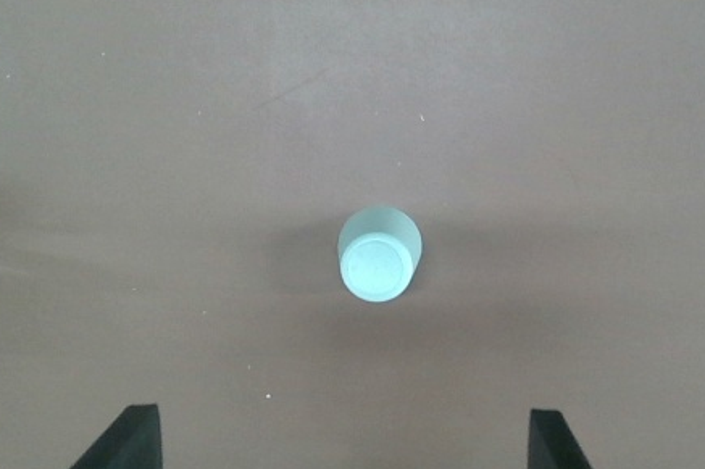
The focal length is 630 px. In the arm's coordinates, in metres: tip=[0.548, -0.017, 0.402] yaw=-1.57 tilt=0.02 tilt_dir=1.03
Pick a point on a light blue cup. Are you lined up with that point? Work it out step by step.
Light blue cup: at (379, 239)
Where the gripper would land: (383, 227)
Error right in the picture ≈ -0.002 m
Error up in the picture ≈ -0.007 m
Picture right, in the arm's axes = (cos(yaw), sin(yaw)) = (cos(-1.57), sin(-1.57)) = (0.001, -1.000)
Picture up, in the arm's axes = (-sin(yaw), cos(yaw)) = (1.000, 0.001)
Move = error right · picture right + error up · picture up = -0.002 · (0.001, -1.000) + (-0.007) · (1.000, 0.001) = (-0.007, 0.002) m
Goal = tip + move = (0.548, -0.017) + (-0.007, 0.002) = (0.541, -0.015) m
Length of the move = √((-0.007)² + 0.002²) = 0.007 m
Lined up (within 0.02 m)? 0.007 < 0.02, so yes
